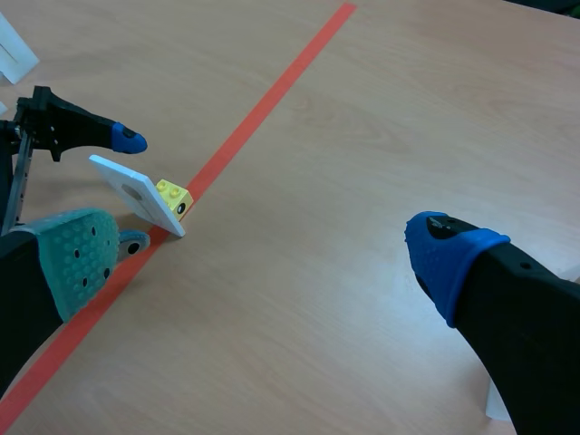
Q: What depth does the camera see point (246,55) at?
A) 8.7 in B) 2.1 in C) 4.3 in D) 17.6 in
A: D
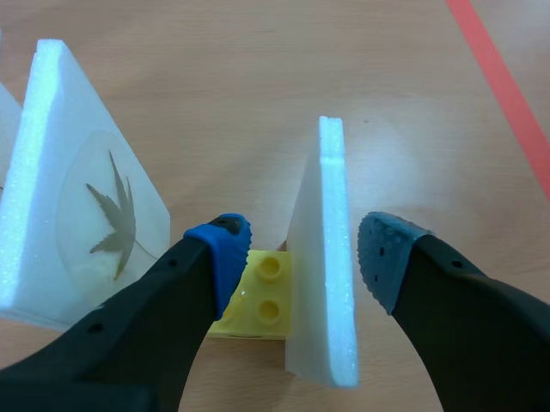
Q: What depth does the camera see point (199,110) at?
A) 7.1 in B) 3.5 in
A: A
